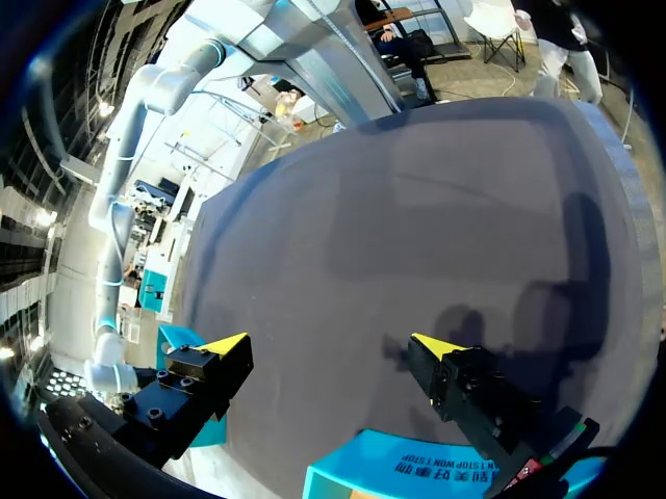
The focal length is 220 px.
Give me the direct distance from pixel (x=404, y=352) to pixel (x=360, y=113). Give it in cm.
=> 83.8 cm
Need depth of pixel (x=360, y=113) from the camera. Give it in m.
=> 0.741 m
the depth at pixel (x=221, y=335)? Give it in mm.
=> 555 mm
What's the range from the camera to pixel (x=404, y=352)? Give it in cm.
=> 28.1 cm
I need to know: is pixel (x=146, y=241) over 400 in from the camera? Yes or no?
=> No
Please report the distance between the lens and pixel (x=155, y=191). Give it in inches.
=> 117.5 in
